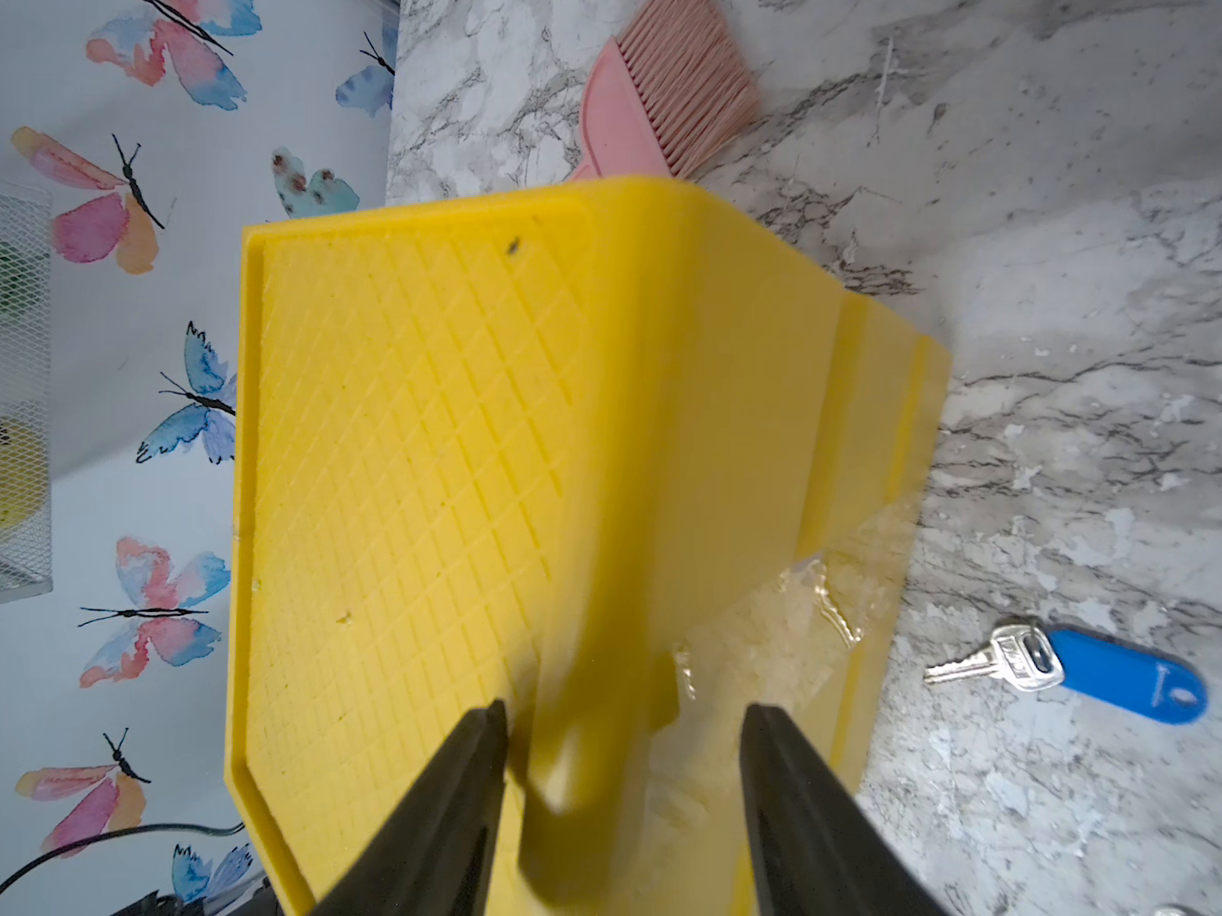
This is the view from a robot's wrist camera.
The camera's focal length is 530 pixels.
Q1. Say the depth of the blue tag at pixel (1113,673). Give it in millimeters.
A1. It's roughly 203 millimeters from the lens.

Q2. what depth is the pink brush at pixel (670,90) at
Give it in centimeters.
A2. 32.4 centimeters from the camera.

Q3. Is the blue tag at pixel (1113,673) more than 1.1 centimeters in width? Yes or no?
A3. Yes

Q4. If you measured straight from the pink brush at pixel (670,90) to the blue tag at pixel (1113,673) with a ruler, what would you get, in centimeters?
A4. The distance is about 34.9 centimeters.

